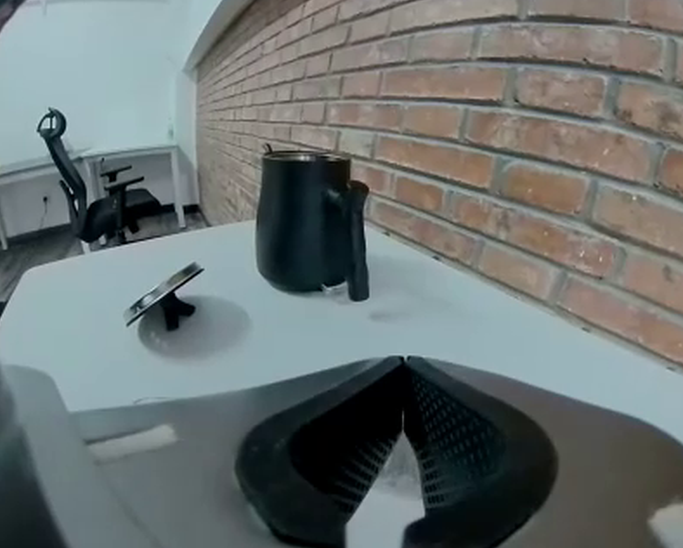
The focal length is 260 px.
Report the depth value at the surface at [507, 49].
In camera coordinates, the surface at [507, 49] has a depth of 20.9 cm.
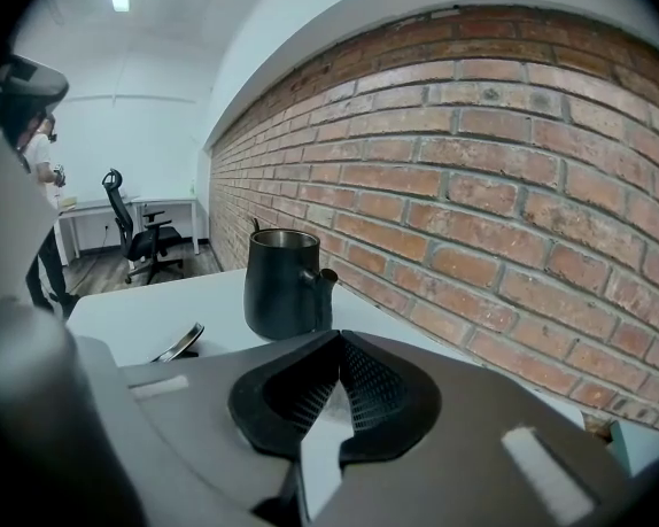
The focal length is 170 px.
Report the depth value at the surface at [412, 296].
In camera coordinates, the surface at [412, 296] has a depth of 31.0 cm.
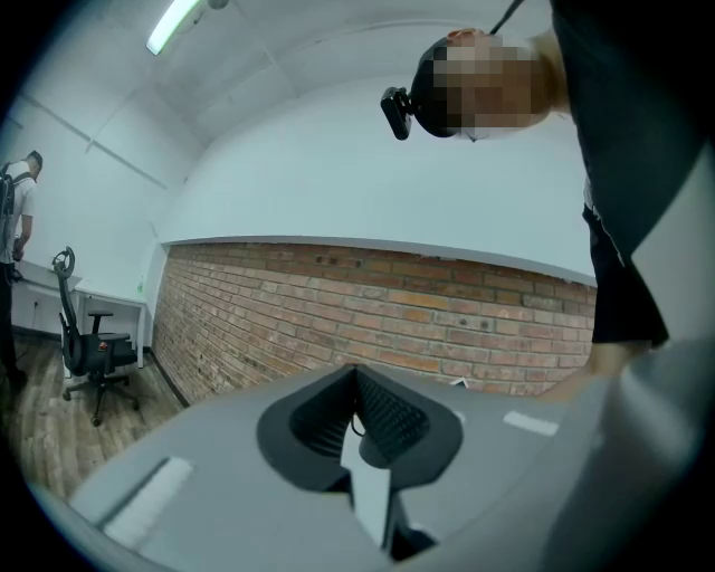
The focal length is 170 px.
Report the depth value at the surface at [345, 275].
In camera coordinates, the surface at [345, 275] has a depth of 71.5 cm.
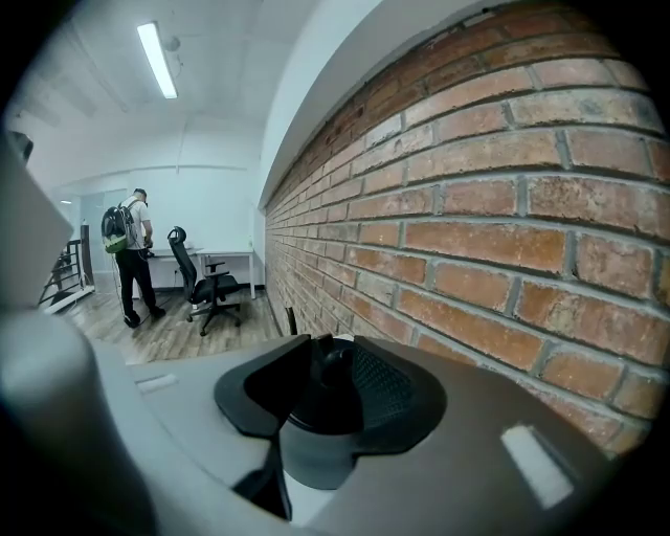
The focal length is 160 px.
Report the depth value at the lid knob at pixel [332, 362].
In camera coordinates, the lid knob at pixel [332, 362] has a depth of 9.5 cm.
